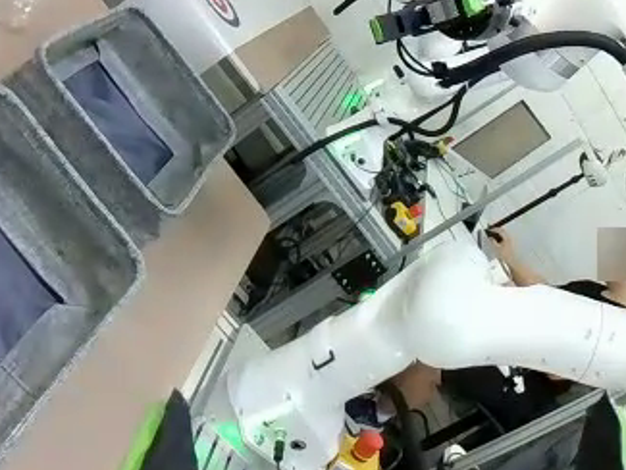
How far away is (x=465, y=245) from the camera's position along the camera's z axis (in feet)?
2.99

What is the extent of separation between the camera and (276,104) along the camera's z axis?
192.8cm

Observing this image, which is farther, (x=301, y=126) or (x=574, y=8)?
(x=301, y=126)

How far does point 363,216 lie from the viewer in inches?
79.59

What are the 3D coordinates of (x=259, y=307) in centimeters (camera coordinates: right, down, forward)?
(-18.2, 24.1, 233.5)

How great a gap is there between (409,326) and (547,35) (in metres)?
0.38

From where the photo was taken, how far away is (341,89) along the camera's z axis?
2521 millimetres

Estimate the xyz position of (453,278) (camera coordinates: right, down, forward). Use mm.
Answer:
(169, 52, 831)

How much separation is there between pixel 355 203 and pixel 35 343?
1510 mm

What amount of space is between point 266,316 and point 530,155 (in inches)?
51.23

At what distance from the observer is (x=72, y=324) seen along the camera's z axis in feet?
1.94

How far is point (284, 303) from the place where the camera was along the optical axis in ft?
7.29

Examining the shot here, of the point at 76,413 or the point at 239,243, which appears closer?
the point at 76,413

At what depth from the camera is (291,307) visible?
2204 millimetres

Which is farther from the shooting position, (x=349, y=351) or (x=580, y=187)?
(x=580, y=187)

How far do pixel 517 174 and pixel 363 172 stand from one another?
1.10m

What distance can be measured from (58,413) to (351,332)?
0.45 metres

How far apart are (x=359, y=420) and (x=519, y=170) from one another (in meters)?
2.07

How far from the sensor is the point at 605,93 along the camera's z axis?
3.26 m

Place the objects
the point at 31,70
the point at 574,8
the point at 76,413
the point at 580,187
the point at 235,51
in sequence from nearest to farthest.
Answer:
the point at 76,413 < the point at 31,70 < the point at 574,8 < the point at 235,51 < the point at 580,187

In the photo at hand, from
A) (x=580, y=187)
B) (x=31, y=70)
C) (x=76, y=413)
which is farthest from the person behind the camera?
(x=580, y=187)

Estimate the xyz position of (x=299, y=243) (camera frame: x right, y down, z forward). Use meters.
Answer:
(-0.051, 0.032, 2.636)

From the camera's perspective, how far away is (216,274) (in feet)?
2.85
